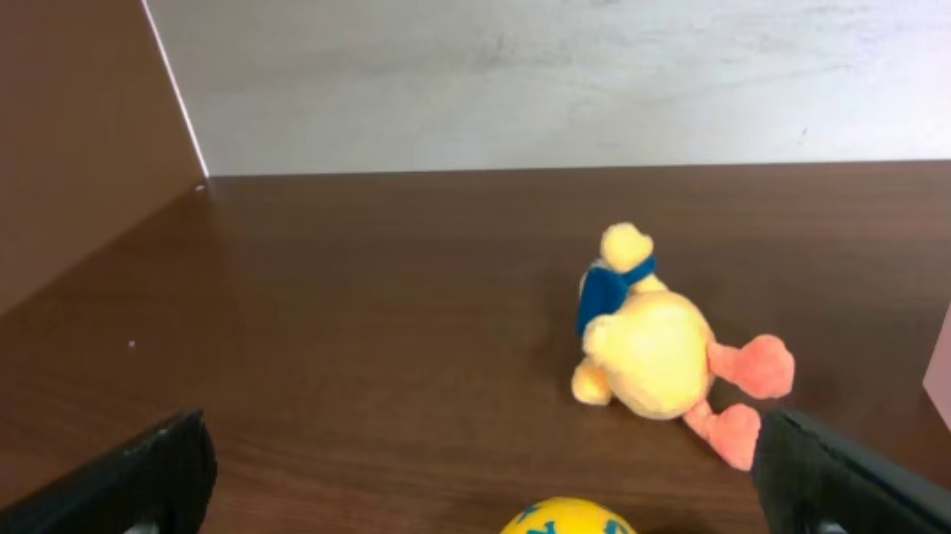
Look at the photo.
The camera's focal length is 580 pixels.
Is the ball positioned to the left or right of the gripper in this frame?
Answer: right
